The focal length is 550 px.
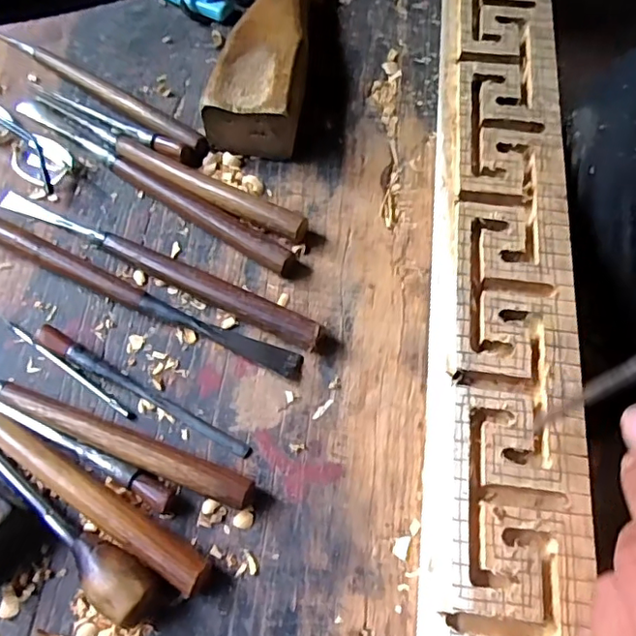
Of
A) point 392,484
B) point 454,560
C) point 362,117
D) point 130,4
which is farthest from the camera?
point 130,4

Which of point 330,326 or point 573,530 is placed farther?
point 330,326

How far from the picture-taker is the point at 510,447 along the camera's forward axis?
0.959ft

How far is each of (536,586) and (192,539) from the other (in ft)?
0.587

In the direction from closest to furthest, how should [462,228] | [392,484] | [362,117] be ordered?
1. [392,484]
2. [462,228]
3. [362,117]

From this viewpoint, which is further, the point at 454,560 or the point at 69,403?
the point at 69,403

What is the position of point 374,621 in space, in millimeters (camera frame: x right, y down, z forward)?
(29, 158, 286)

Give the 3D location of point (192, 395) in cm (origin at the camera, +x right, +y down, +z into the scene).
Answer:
(-7.7, 4.7, 33.8)

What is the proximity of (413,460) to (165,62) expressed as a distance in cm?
36.9

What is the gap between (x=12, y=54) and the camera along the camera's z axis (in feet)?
1.490

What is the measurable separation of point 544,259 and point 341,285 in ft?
0.416

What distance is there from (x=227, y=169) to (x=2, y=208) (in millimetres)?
162

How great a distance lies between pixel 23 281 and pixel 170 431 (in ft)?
0.489

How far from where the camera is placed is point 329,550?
30.0 centimetres

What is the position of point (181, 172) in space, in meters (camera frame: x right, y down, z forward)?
(-0.096, -0.102, 0.390)

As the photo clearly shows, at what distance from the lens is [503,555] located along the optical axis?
270mm

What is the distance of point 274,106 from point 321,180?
0.062 meters

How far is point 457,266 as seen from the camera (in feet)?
1.108

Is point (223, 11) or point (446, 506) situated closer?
point (446, 506)

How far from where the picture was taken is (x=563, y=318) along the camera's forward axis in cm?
32.2

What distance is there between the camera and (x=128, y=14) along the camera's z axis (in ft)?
1.558

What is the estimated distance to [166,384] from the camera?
0.340 m

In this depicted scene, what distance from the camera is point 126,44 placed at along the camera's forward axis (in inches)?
18.24
